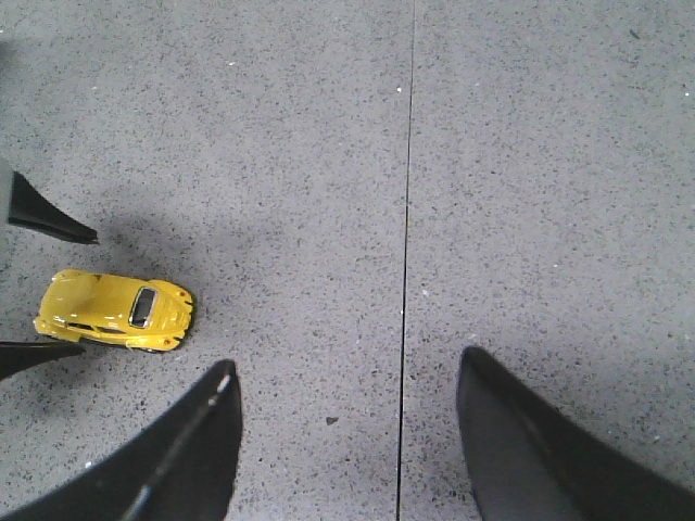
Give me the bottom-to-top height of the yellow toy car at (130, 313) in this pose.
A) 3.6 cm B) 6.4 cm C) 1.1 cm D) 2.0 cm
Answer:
A
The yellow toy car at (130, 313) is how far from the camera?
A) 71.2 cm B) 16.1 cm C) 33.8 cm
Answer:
C
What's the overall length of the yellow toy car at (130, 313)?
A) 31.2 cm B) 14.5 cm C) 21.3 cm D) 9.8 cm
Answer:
D
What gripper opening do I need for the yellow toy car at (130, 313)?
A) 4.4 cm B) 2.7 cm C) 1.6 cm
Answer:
A
